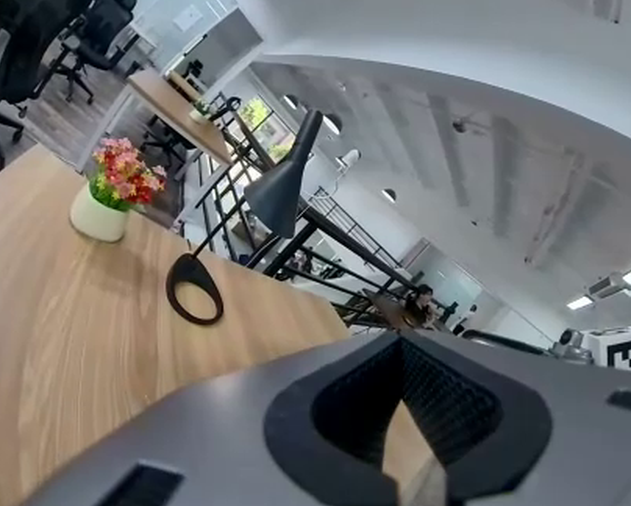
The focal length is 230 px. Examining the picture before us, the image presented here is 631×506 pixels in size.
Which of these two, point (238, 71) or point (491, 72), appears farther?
point (238, 71)

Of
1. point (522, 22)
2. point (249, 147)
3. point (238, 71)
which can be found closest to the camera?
point (522, 22)

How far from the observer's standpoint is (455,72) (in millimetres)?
942

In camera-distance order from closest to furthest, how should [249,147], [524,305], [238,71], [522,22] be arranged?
[522,22], [249,147], [238,71], [524,305]

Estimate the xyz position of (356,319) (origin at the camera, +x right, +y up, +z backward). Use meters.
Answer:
(0.427, -0.737, -2.586)

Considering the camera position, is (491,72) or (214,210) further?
(214,210)

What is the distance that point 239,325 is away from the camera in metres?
0.618

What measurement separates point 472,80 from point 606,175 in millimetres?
2168

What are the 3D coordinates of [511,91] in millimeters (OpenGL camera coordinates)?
(901, 773, -694)

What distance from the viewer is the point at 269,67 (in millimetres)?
4742

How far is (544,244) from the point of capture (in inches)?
117.33

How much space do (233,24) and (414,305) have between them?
18.690 ft

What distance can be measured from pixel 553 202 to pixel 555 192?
212 mm

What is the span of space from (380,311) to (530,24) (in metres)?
2.699

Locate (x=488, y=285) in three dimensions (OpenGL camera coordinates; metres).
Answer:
(4.268, -0.997, -4.975)

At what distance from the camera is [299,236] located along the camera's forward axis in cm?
148.8

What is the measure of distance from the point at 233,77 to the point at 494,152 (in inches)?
194.86

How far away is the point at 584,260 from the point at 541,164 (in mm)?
2013

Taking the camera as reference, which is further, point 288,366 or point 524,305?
point 524,305

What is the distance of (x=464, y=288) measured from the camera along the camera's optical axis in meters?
5.476

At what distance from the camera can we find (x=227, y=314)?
61.7cm

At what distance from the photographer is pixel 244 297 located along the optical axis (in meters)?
0.730

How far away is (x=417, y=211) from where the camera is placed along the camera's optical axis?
589.5cm
